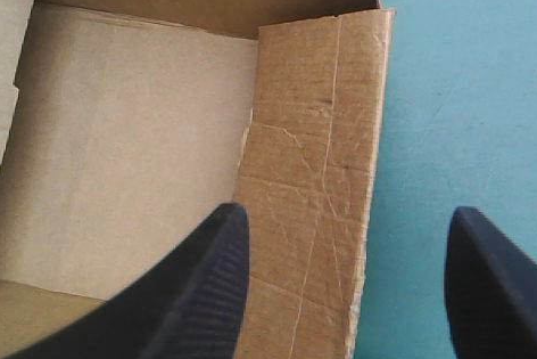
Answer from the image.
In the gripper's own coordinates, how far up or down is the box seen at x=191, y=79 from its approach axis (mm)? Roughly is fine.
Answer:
down: 39
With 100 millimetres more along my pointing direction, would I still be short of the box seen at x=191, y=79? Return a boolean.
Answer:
true
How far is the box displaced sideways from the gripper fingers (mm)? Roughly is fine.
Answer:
left: 95
